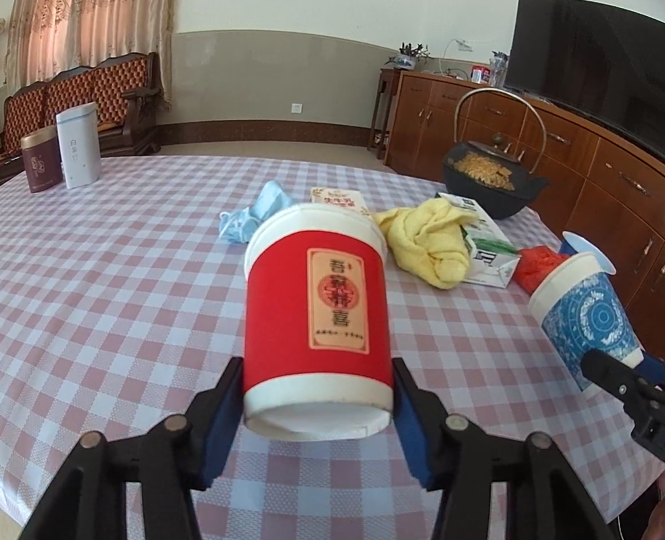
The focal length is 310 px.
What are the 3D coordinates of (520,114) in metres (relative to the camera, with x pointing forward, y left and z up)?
(0.996, -0.815, 0.676)

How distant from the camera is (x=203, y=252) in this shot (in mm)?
239

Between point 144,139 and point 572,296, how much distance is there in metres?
2.23

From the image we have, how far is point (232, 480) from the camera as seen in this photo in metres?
0.10

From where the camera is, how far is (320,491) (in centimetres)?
10.7

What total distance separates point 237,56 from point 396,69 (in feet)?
3.99

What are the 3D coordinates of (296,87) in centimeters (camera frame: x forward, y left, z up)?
(212.7, 27.2, 148.0)

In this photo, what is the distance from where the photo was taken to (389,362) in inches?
3.97

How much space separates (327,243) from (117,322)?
6.12 inches

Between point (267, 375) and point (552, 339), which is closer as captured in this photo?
point (267, 375)

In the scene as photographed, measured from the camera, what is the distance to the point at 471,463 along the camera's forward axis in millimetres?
57

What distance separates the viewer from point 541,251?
0.26m

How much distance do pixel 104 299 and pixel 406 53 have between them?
8.501ft

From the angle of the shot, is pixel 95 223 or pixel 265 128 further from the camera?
pixel 265 128

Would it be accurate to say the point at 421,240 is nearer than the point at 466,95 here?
Yes

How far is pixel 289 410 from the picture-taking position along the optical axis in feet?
0.27

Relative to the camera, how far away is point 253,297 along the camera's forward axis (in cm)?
10.6

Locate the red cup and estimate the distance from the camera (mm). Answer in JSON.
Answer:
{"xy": [316, 326], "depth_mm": 90}
